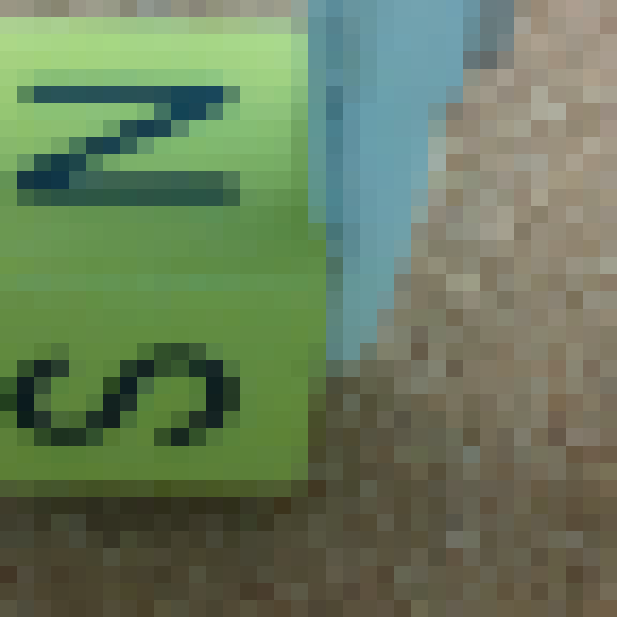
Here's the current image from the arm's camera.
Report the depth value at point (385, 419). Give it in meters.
The camera is separated from point (385, 419) by 0.20 meters.
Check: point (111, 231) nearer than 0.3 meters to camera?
yes
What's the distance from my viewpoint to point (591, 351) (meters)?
The z-distance from the camera to point (591, 351) is 0.21 meters.
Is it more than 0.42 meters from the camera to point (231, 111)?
no
